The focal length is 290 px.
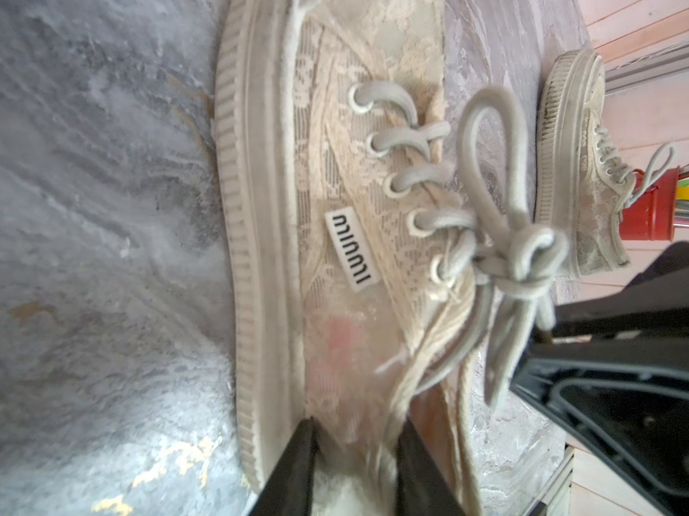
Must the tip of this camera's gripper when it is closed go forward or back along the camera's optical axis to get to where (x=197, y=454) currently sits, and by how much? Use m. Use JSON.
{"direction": "forward", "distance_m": 0.023}

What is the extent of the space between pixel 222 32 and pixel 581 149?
36.3 centimetres

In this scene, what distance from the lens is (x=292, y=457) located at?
0.074m

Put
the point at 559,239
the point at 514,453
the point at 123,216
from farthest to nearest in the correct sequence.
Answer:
the point at 514,453, the point at 123,216, the point at 559,239

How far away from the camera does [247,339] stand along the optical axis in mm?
116

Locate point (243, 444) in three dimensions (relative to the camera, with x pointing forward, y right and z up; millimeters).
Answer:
(126, -44, -76)

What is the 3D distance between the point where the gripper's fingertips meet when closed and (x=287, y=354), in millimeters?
32

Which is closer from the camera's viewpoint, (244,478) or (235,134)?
(235,134)

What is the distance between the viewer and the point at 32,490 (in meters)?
0.088

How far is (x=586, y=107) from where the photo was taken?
1.009 ft

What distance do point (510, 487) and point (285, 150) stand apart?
0.457 metres

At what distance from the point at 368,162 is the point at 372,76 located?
0.033 meters

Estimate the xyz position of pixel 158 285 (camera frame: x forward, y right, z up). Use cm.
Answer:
(10.7, -6.7, -1.0)

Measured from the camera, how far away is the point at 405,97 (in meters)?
0.111

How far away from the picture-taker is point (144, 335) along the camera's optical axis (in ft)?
0.344

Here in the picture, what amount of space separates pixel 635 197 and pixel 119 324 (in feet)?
1.455

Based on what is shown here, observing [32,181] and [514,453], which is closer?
[32,181]

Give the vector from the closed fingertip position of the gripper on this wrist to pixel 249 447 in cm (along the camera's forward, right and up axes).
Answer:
(2.8, -4.3, -2.3)

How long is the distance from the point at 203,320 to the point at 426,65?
0.438 feet

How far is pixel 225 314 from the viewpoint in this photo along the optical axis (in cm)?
12.2

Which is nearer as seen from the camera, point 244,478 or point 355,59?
point 355,59

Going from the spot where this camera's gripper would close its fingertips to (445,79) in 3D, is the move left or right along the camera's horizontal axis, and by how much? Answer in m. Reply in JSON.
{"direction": "right", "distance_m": 0.072}

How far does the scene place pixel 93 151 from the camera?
9.4cm

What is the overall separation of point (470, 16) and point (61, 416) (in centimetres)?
32.6

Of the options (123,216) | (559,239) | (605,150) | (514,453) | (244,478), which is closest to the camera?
(559,239)

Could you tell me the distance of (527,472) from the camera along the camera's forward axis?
390 mm

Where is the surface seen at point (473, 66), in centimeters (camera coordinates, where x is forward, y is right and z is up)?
(23.8, 10.7, 14.8)
